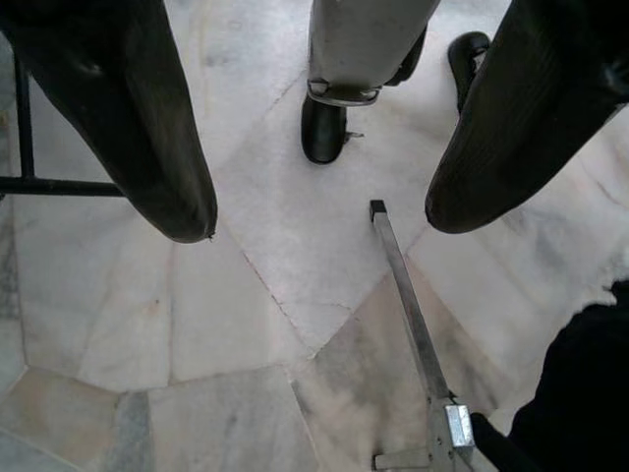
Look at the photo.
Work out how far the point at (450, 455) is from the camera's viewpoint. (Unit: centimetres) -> The point at (450, 455) sits about 32.1 cm away.
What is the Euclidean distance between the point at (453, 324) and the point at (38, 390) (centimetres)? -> I get 69.0 cm.
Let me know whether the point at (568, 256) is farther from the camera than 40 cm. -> Yes
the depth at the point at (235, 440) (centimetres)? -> Close to 65.4 cm.
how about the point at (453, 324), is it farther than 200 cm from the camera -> No
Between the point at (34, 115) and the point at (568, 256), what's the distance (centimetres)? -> Estimated: 89.8 cm.
